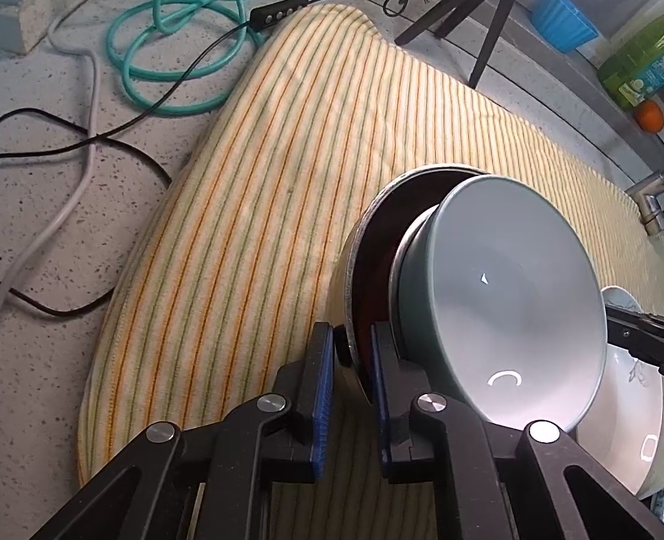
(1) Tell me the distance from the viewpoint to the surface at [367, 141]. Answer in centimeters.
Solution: It's about 24.5 centimeters away.
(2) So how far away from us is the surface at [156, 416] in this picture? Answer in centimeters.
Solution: Roughly 14.8 centimeters.
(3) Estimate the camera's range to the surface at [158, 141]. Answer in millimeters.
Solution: 222 millimeters.
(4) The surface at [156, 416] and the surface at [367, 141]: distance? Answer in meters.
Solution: Just about 0.216 meters.
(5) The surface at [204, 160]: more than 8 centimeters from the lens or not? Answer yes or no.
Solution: Yes
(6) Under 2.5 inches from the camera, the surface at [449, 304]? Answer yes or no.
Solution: No
